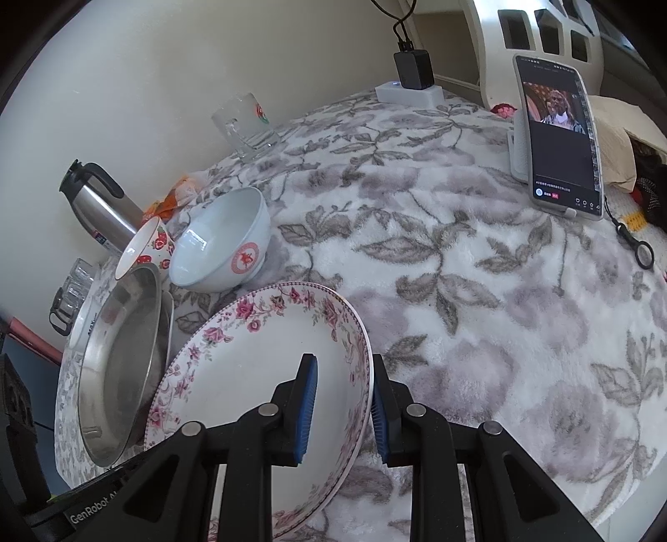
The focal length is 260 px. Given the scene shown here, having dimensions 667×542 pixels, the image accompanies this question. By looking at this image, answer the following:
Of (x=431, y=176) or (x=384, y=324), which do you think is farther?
(x=431, y=176)

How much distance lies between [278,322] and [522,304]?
0.173 meters

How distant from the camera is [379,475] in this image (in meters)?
0.117

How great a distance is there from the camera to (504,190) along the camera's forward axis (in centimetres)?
17.8

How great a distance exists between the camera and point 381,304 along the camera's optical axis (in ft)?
0.560

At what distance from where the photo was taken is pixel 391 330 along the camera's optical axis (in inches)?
6.28

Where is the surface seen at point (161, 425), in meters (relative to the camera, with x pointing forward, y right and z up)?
(0.141, -0.134, -0.099)

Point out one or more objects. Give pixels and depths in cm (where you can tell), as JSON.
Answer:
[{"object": "plush white tablecloth", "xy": [480, 292], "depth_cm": 14.8}, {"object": "red emblem", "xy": [245, 258], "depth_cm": 18.6}, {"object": "phone", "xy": [559, 138]}]

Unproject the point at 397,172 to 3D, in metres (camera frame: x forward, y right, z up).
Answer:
(0.229, 0.059, 0.120)

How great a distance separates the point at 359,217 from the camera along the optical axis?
8.50 inches

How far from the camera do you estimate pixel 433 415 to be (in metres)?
0.075

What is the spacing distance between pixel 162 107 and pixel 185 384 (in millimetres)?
590

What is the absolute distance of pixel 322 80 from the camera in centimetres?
41.7

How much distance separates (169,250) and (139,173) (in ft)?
1.309

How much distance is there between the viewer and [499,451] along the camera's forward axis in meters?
0.054

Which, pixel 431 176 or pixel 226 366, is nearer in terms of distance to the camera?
pixel 226 366

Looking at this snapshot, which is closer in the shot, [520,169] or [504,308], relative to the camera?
[504,308]

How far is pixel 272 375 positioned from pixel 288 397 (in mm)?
89
